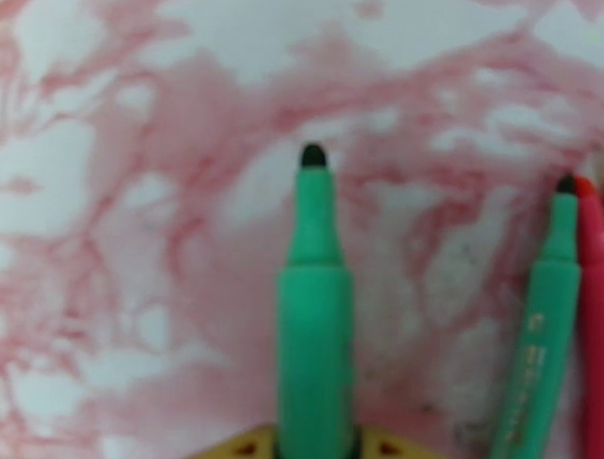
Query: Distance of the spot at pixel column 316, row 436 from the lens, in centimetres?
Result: Depth: 7.0 cm.
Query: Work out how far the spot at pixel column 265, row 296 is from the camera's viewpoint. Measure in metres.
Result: Its depth is about 0.121 m.
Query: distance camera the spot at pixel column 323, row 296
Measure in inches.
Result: Looks like 3.0 in.
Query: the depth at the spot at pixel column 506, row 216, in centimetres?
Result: The camera is 11.4 cm from the spot at pixel column 506, row 216.
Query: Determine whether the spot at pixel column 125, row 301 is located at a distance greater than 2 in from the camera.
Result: Yes
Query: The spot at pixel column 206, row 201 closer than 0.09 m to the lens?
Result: No
